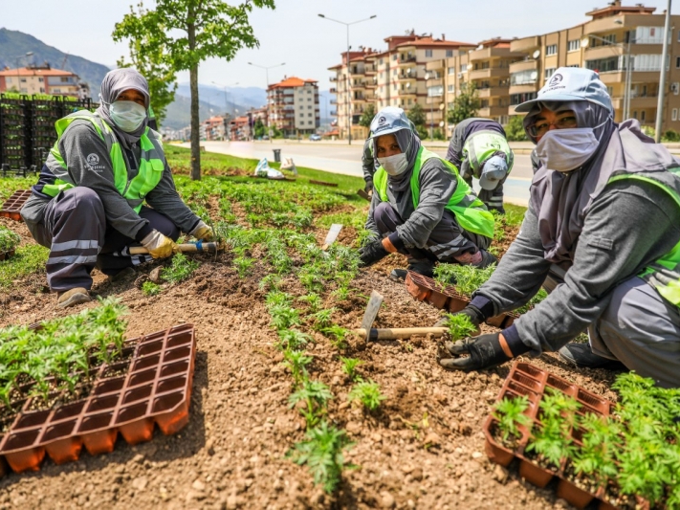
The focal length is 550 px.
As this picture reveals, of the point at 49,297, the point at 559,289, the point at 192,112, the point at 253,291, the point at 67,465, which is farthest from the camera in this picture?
the point at 192,112

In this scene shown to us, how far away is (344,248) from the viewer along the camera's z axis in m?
4.46

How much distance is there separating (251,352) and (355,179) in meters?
12.7

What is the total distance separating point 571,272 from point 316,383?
1335 mm

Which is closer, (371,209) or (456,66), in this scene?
(371,209)

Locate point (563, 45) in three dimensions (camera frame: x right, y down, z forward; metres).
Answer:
(20.58, -19.26, 50.28)

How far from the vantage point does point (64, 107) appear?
12.0 metres

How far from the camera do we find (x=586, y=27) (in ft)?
155

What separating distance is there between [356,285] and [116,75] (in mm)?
2584

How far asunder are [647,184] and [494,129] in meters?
4.55

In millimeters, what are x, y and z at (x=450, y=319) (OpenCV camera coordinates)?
(615, 355, 3041)

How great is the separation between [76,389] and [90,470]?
0.55 meters

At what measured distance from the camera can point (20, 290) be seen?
4901 millimetres

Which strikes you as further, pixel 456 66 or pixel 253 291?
pixel 456 66

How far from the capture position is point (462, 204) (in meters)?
4.98

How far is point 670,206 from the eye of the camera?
247cm

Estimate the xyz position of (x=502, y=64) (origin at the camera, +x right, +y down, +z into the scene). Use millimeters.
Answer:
(17703, -20713, 59656)

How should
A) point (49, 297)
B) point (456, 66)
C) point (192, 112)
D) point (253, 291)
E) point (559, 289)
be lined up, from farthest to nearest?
point (456, 66)
point (192, 112)
point (49, 297)
point (253, 291)
point (559, 289)

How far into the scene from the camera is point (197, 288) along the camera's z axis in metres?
3.96

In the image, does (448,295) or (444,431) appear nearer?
(444,431)

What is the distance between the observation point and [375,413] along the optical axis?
2421 mm

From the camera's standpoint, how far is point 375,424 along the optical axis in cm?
236

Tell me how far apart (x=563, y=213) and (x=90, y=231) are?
338 centimetres
